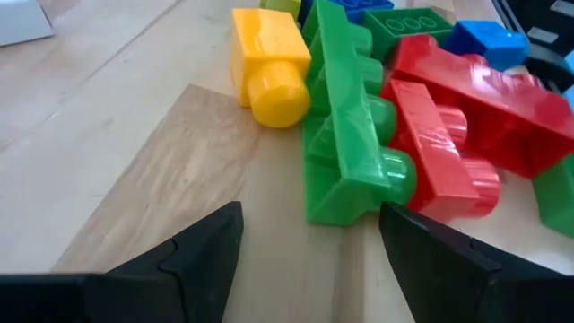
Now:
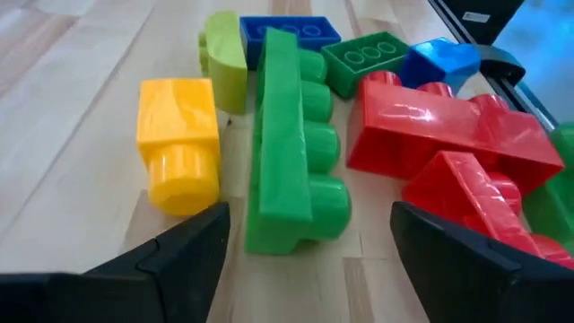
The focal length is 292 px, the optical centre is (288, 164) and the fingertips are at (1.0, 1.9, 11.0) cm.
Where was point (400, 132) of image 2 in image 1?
[430, 80]
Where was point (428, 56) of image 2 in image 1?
[472, 32]
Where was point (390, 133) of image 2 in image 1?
[420, 79]
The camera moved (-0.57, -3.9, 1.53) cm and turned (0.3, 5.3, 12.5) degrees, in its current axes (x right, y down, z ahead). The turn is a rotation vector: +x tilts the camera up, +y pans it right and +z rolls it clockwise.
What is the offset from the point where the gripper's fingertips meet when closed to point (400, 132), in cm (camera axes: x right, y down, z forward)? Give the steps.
Match in image 1: (430, 80)
Lens distortion: small
With the camera's turn undone = (430, 80) rotated by (-0.3, -5.3, -12.5) degrees = (378, 60)
Disparity in y = 60 - 132 = -72 px
Pixels from centre = 60 - 164 = -104 px
Depth = (focal length · move down - pixels from centre · move ahead) / disparity = (292 · (-3.9) - (-104) · 1.53) / (-72) = (-1138.8 - (-159.12)) / (-72) = -979.68 / (-72) = 13.6 cm
Right of the camera = (x - centre x) · depth / focal length = (400 - 288) · 13.6 / 292 = 5.2 cm
Down from the camera = (y - centre y) · depth / focal length = (132 - 164) · 13.6 / 292 = -1.5 cm
From the fingertips = (right, down, depth) - fingertips = (5.2, -1.5, 13.6) - (1.0, 1.9, 11.0) = (4.2, -3.4, 2.6) cm
Between the fingers? no
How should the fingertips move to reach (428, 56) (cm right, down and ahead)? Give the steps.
Match in image 1: (472, 32)
Lens distortion: small
With the camera's turn undone = (472, 32) rotated by (-0.3, -5.3, -12.5) degrees = (406, 8)
Disparity in y = 8 - 56 = -48 px
Pixels from centre = 8 - 164 = -156 px
Depth = (focal length · move down - pixels from centre · move ahead) / disparity = (292 · (-3.9) - (-156) · 1.53) / (-48) = (-1138.8 - (-238.68)) / (-48) = -900.12 / (-48) = 18.8 cm
Right of the camera = (x - centre x) · depth / focal length = (428 - 288) · 18.8 / 292 = 9.0 cm
Down from the camera = (y - centre y) · depth / focal length = (56 - 164) · 18.8 / 292 = -7.0 cm
From the fingertips = (right, down, depth) - fingertips = (9.0, -7.0, 18.8) - (1.0, 1.9, 11.0) = (8.0, -8.9, 7.8) cm
Between the fingers? no
